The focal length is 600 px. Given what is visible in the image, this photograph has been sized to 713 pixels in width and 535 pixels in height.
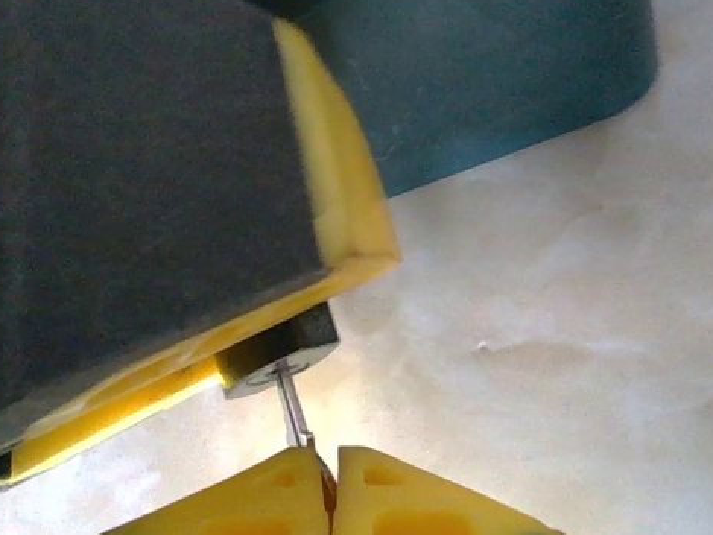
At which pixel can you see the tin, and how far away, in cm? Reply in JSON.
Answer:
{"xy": [502, 18], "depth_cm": 9.4}

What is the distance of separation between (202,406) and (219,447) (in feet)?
0.040

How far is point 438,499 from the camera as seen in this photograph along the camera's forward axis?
74 mm

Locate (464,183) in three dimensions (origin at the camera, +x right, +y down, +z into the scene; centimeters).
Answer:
(2.5, -2.0, 13.9)

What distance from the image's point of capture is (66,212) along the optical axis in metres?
0.054

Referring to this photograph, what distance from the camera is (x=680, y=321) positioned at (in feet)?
0.357

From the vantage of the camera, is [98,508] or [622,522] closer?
[622,522]

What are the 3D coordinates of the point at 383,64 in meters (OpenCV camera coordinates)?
(0.005, -0.035, 0.103)

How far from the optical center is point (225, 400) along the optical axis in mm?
148

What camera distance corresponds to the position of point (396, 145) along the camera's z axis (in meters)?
0.124

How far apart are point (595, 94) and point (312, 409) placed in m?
0.087

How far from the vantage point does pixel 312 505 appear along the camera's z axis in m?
0.072

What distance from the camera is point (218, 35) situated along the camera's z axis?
0.228ft

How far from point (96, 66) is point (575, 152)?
102 millimetres

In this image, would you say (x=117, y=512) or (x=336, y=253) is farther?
(x=117, y=512)

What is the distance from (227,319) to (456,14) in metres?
0.061

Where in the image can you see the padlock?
(277, 357)

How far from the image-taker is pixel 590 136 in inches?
5.08

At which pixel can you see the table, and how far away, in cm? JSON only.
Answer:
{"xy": [624, 309], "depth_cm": 11.4}

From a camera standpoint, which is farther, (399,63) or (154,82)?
(399,63)

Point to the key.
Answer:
(291, 411)
